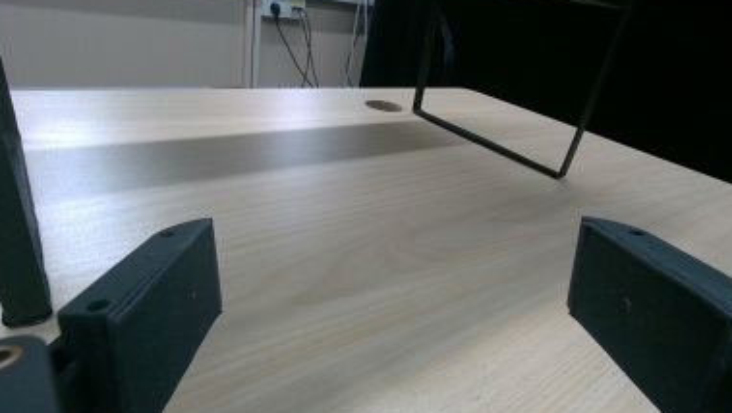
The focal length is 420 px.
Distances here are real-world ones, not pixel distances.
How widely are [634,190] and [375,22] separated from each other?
1.477 meters

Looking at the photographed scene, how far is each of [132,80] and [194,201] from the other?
128.3cm

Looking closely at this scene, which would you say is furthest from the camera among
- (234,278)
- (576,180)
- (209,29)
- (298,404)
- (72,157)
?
(209,29)

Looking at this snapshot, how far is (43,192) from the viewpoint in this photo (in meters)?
0.235

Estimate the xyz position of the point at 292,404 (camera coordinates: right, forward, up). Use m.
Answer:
(-0.026, 0.145, -0.069)

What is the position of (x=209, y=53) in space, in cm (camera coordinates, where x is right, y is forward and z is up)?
(-53.1, 141.4, 52.1)

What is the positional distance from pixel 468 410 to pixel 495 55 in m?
1.206

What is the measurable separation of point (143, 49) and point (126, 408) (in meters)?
1.476

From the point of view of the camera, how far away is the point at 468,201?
316 mm

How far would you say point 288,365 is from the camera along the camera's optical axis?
0.159m

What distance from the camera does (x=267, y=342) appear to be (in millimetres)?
168

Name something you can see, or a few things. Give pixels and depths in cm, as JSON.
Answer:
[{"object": "tabletop", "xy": [358, 226], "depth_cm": 25.8}]

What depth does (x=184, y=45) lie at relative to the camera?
135.0 centimetres

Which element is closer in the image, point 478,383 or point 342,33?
point 478,383

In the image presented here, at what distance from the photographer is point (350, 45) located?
179.3cm

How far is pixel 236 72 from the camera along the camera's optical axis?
1503 mm

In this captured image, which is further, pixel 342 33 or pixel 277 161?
pixel 342 33

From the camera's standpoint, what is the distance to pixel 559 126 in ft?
1.901
